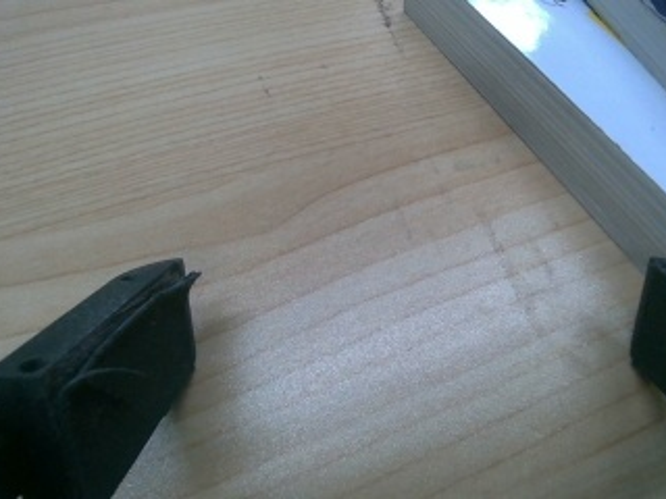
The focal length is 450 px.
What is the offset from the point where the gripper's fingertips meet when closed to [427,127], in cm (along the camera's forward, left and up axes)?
(1.1, -0.9, 4.1)

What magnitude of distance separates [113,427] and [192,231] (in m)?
0.057

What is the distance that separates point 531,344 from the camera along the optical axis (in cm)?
9.6

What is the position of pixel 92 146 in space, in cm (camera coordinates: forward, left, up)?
(12.8, 6.6, 2.8)

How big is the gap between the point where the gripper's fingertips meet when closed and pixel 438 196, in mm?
23

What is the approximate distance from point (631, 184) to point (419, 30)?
0.268ft

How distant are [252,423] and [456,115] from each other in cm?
9.4

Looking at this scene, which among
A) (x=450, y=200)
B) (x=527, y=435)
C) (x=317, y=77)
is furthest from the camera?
(x=317, y=77)

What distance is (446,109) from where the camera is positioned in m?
0.126

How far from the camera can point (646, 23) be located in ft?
0.324

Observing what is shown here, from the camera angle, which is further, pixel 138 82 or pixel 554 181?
pixel 138 82

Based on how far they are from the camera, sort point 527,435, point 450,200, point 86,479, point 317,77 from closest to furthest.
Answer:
point 86,479 < point 527,435 < point 450,200 < point 317,77

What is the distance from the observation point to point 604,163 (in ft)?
0.318

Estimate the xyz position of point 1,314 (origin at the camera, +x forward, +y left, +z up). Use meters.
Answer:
(0.109, 0.076, -0.015)

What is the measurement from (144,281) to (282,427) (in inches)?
1.59

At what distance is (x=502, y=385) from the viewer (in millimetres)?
92

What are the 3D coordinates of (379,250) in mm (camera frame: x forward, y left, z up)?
(108, -11, 0)

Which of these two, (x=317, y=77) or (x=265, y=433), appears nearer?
(x=265, y=433)

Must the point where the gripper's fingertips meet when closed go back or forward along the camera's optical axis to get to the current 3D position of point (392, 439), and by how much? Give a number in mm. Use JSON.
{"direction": "back", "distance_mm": 23}

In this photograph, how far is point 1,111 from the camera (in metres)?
0.136

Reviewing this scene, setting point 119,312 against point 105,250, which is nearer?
point 119,312

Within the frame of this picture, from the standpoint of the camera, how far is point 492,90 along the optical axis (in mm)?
121

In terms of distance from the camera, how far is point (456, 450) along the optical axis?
0.088 m

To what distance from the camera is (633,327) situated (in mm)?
95

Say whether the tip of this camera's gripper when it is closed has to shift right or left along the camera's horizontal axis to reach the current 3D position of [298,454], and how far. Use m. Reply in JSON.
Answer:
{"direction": "left", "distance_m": 0.024}

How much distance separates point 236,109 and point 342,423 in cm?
9.0
